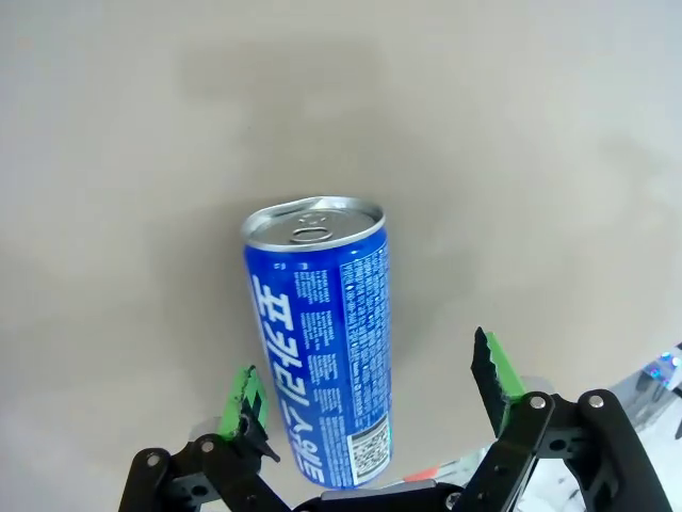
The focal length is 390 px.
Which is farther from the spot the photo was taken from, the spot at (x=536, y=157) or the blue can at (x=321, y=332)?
the spot at (x=536, y=157)
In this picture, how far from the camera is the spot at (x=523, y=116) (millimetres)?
about 173 millimeters
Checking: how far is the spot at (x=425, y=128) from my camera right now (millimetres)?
about 161 millimeters
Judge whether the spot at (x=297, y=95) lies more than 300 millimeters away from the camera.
no
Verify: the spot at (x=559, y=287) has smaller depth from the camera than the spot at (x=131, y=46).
no
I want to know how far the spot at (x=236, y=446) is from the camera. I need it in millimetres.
about 99 millimeters
